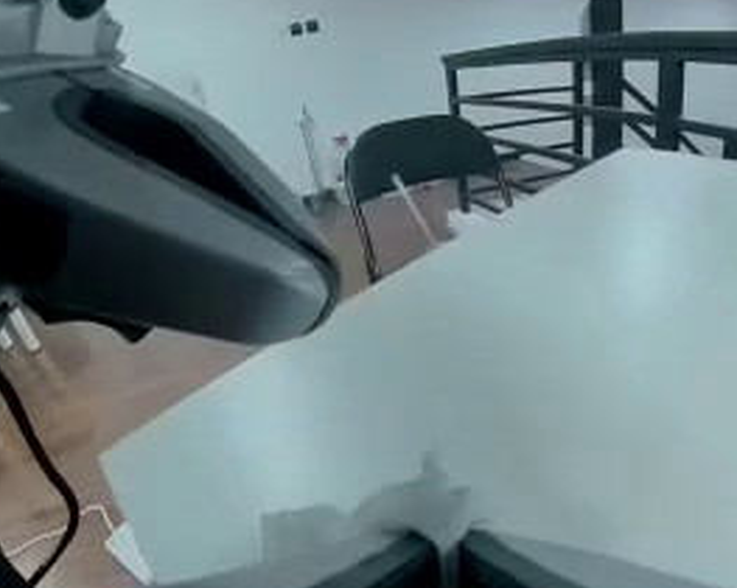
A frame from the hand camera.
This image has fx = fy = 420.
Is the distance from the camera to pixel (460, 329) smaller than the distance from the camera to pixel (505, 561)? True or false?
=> False.
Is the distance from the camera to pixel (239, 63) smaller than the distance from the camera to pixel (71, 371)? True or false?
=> False.
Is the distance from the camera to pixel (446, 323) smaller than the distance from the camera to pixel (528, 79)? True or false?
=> True.
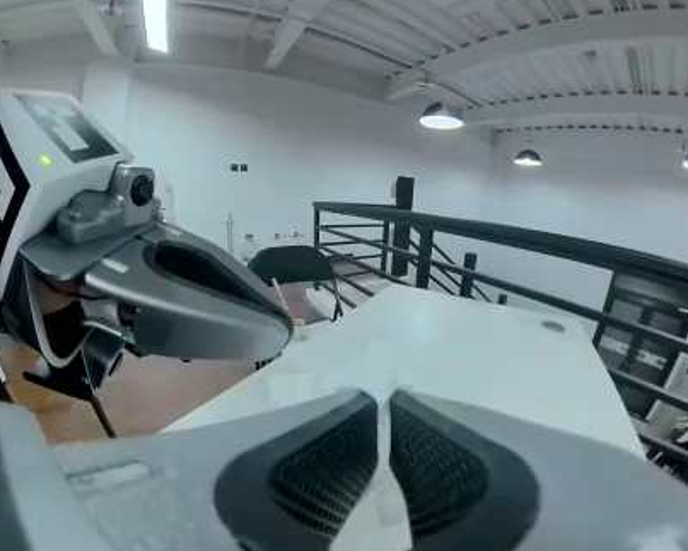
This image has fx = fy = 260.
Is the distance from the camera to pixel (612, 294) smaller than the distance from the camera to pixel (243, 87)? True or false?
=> False.
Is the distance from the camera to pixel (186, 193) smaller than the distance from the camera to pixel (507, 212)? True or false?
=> True.
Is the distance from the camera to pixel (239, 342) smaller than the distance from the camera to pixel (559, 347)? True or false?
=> True.
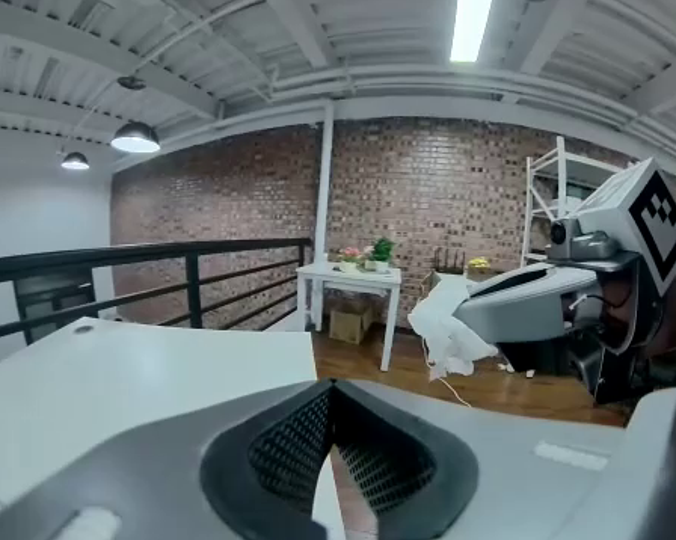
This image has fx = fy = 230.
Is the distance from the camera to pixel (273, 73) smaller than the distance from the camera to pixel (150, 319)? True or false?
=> True.
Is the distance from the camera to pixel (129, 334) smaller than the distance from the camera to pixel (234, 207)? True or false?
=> True.
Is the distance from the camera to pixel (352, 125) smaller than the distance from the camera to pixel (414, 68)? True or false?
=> False.
